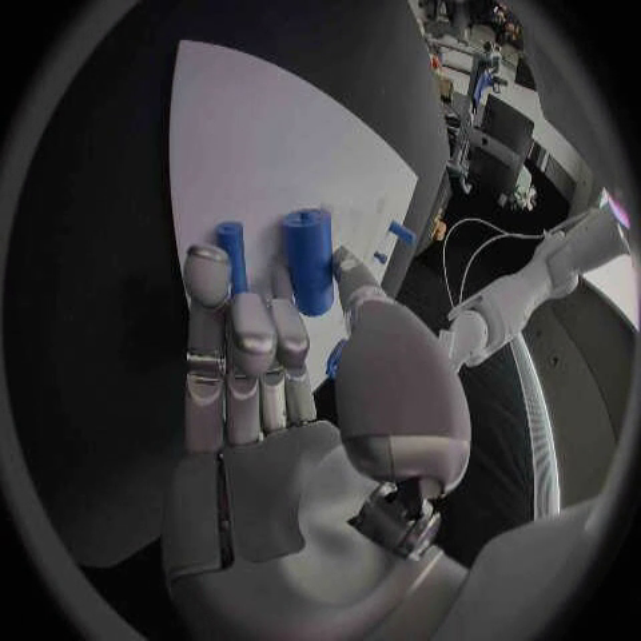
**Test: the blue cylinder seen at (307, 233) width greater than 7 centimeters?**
no

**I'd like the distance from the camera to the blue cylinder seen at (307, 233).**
The blue cylinder seen at (307, 233) sits about 0.105 meters away.

